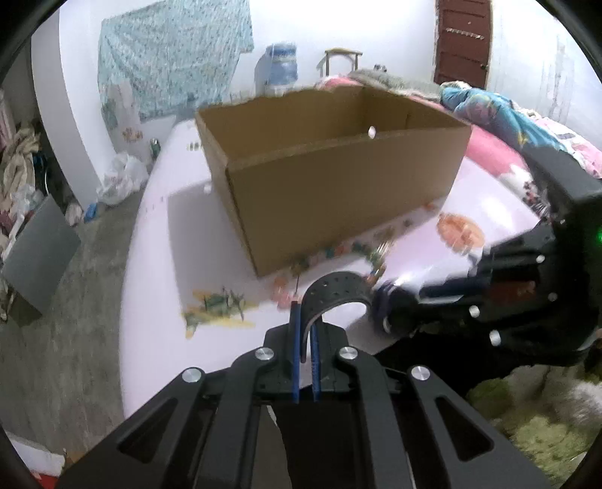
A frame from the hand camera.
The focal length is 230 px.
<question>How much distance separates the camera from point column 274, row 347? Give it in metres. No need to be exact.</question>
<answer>0.08 metres</answer>
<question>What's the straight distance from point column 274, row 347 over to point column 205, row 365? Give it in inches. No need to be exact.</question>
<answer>4 inches</answer>
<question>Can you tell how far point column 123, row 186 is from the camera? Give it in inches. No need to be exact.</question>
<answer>44 inches</answer>
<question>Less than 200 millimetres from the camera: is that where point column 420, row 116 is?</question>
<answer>no</answer>
